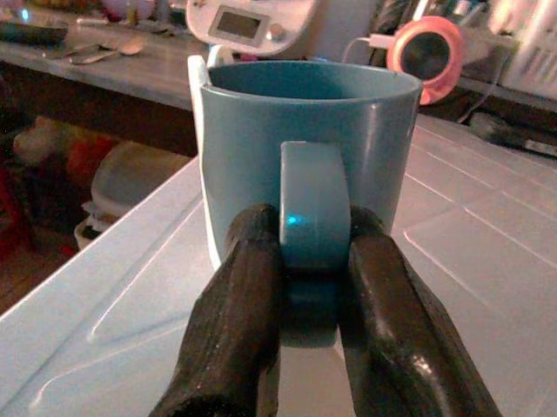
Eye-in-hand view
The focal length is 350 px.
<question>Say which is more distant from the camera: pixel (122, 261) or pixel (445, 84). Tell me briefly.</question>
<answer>The farther one is pixel (445, 84).</answer>
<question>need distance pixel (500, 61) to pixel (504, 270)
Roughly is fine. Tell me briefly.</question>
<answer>They're about 513 millimetres apart.</answer>
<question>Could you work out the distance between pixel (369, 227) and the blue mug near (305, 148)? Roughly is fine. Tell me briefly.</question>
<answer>Roughly 29 millimetres in a straight line.</answer>
